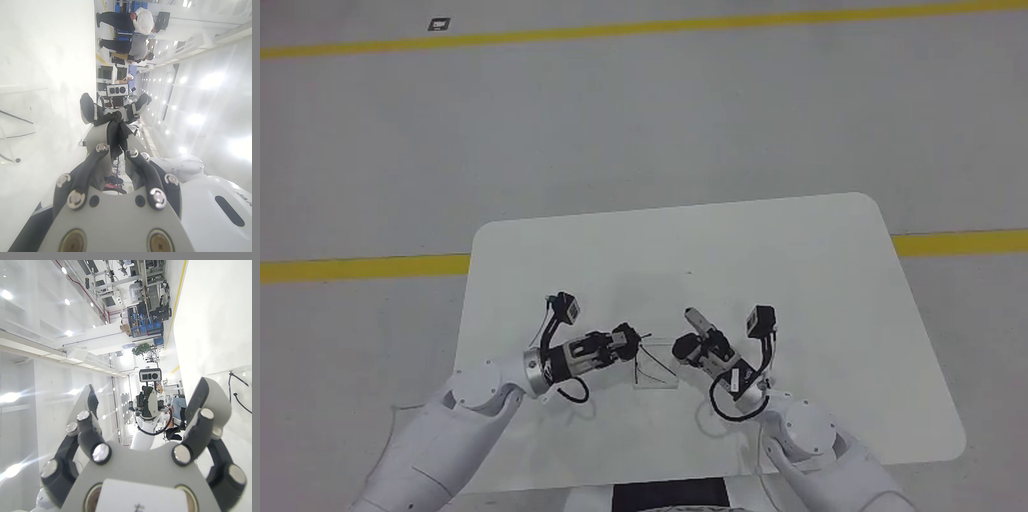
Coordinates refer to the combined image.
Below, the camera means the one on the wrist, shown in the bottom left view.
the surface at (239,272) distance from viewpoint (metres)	0.11
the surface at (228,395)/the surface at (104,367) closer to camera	surface at (228,395)
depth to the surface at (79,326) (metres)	5.50
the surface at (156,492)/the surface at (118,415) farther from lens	surface at (118,415)
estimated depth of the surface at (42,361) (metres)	4.69
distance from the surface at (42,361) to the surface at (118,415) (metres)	4.69
